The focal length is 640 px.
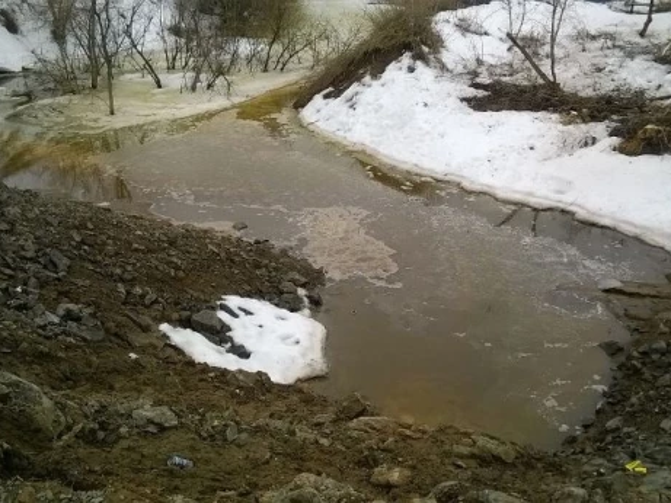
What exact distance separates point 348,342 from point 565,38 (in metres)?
14.5

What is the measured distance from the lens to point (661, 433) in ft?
18.6

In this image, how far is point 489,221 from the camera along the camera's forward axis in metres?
11.4

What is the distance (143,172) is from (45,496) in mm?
10556

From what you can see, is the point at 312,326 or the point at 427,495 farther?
the point at 312,326

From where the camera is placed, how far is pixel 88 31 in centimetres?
1918

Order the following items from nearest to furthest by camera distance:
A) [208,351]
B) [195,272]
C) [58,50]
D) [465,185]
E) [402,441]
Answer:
[402,441]
[208,351]
[195,272]
[465,185]
[58,50]

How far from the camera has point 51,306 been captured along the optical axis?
649 centimetres

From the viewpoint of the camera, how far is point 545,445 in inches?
246

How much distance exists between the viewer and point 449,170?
13596mm

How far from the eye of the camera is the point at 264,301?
8.24m

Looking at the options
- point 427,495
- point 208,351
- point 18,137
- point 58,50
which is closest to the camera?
point 427,495

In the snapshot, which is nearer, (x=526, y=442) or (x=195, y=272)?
(x=526, y=442)

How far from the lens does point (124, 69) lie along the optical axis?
23.6 meters

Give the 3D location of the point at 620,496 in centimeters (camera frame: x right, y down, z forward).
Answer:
(206, 177, 463)

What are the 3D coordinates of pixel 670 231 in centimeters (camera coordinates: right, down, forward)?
(545, -32, 1045)

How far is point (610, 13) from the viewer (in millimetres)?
19904

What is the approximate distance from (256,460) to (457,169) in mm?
9860

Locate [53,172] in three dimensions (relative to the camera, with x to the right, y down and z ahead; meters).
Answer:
(-5.94, -1.67, 13.59)

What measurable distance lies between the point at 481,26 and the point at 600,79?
4554 millimetres

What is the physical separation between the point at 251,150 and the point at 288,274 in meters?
6.69

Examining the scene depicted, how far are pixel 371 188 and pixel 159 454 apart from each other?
8966mm

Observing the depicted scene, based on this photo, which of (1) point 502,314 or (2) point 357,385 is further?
(1) point 502,314
